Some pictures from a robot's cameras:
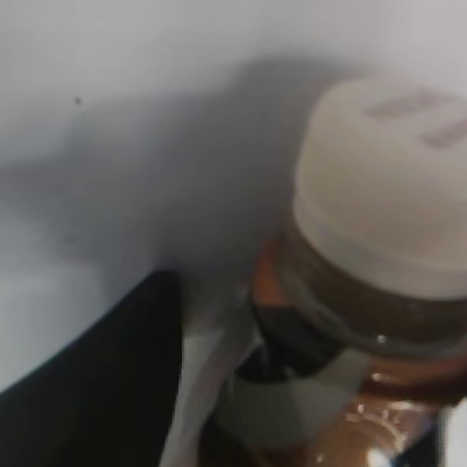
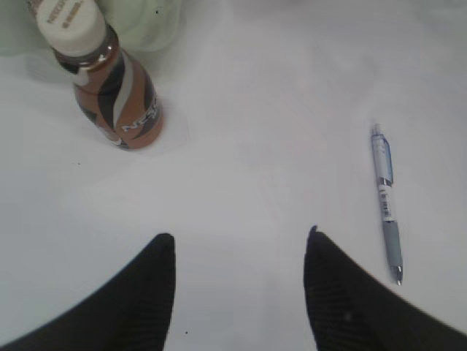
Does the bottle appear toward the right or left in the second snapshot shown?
Left.
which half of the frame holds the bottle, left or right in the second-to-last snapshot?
Right.
